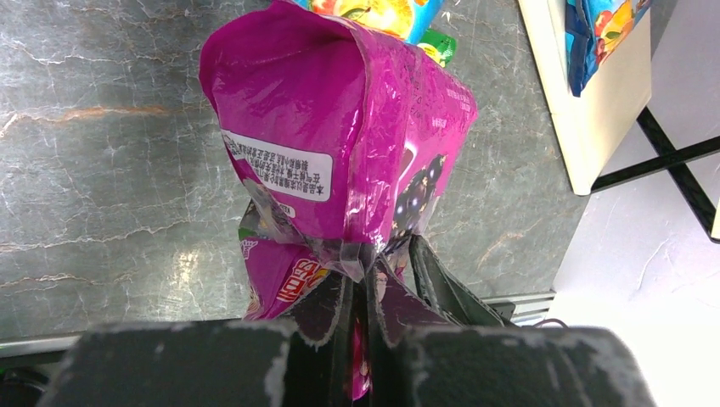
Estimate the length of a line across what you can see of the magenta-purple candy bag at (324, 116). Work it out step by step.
Physical span ≈ 7.1 cm
Edge pixels: (281, 223), (361, 28)
Span in the image = sqrt((361 - 281)^2 + (223 - 28)^2) = 211 px
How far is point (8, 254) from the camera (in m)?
0.218
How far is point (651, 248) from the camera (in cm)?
71.3
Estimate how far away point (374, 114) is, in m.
0.103
